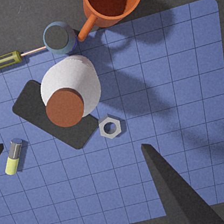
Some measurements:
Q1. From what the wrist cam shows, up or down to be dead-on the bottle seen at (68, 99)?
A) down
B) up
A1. B) up

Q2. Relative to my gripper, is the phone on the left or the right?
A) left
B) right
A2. A) left

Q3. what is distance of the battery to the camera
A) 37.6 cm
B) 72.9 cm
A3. A) 37.6 cm

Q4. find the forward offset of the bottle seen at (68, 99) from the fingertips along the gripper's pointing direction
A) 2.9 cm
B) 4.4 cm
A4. B) 4.4 cm

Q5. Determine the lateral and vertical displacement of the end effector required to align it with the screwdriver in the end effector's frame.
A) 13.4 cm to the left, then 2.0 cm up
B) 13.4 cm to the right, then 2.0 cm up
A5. A) 13.4 cm to the left, then 2.0 cm up

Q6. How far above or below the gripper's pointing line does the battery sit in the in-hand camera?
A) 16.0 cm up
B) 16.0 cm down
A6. B) 16.0 cm down

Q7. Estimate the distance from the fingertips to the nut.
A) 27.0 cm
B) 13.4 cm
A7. A) 27.0 cm

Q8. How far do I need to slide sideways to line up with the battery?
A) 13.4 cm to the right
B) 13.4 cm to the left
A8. B) 13.4 cm to the left

